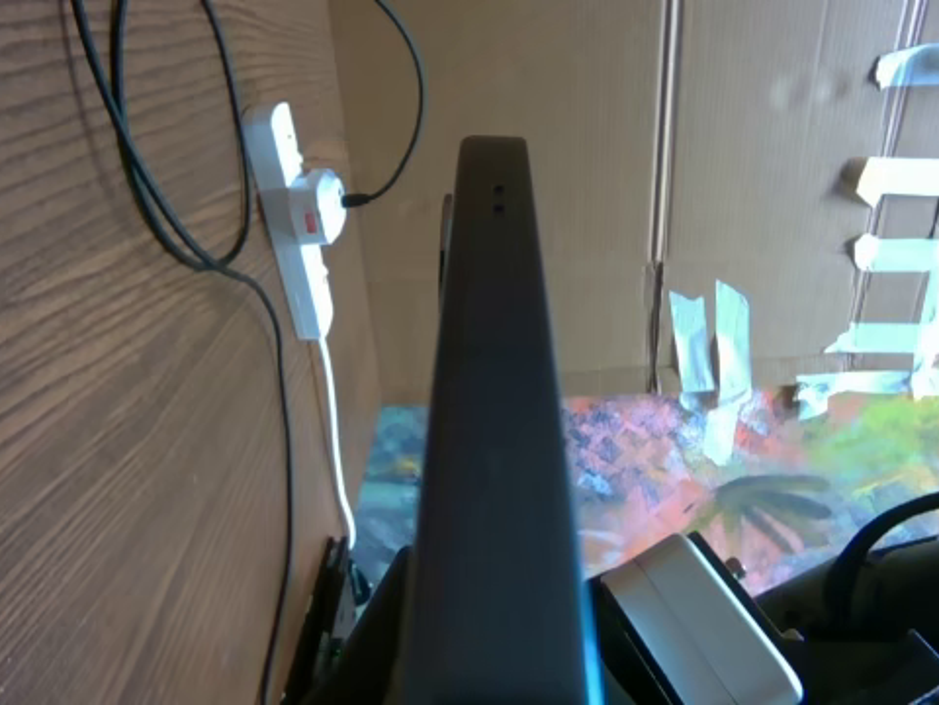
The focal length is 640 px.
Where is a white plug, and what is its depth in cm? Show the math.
Pixel: (302, 196)
Opposite edges: (269, 228), (343, 209)
Apparent size = sqrt((343 - 269)**2 + (228 - 209)**2) = 76 px
Physical size ~ 6.2 cm
Distance = focal length * physical size / apparent size = 640 * 6.2 / 76 = 52.2 cm
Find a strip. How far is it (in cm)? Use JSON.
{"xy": [894, 175], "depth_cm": 91.6}
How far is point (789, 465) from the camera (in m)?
1.150
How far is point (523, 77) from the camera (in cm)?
85.2
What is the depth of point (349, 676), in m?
0.071
